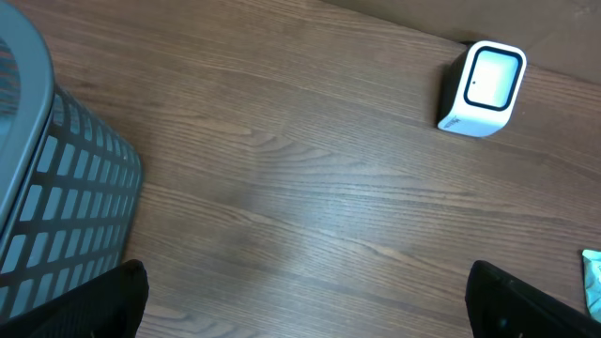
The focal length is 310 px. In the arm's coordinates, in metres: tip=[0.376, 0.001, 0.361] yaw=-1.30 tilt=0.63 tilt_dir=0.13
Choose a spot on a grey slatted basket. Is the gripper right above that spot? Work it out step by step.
Grey slatted basket: pixel (69, 163)
Where the gripper would land: (274, 233)
Offset right in the image ≈ -0.175 m
Offset up in the image ≈ 0.062 m
Image right, in the arm's axes = (cos(yaw), sin(yaw)) = (cos(-1.30), sin(-1.30)) = (0.267, -0.964)
Image up, in the arm's axes = (-sin(yaw), cos(yaw)) = (0.964, 0.267)
Move = offset right × image right + offset up × image up = -0.175 × (0.267, -0.964) + 0.062 × (0.964, 0.267) = (0.013, 0.185) m
Goal = tip + move = (0.376, 0.001) + (0.013, 0.185) = (0.389, 0.186) m
Distance to move = √(0.013² + 0.185²) = 0.185 m
Lined up (within 0.02 m)? 0.185 ≥ 0.02, so no
